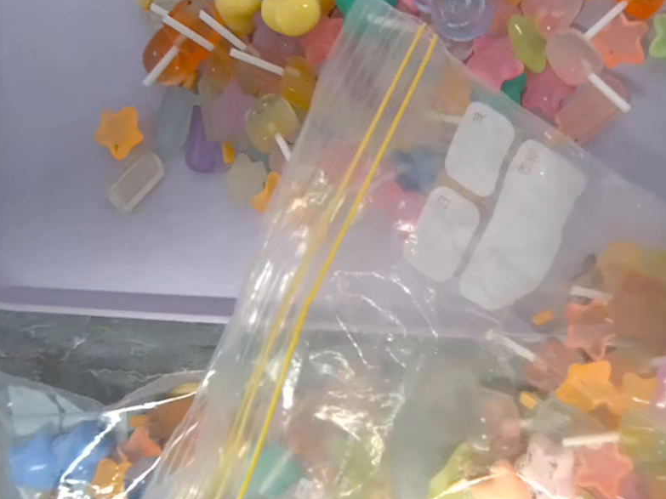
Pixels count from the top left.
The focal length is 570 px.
I want to know how far the spot at <161, 192> is from the camera. Use centimeters. Answer in JSON. -> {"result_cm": 28.1}
I want to know how far the spot at <661, 120> is from the camera. Use centimeters. Answer in JSON. -> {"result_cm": 20.8}
I want to know how far the spot at <183, 211> is from the camera. Use centimeters. Answer in JSON. -> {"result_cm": 27.7}
I want to know how far the spot at <43, 28> is from the camera. Use centimeters. Answer in JSON. -> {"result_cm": 31.0}
I want to know how far the spot at <517, 253> is from the camera. Use centimeters. Answer in JSON. -> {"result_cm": 18.5}
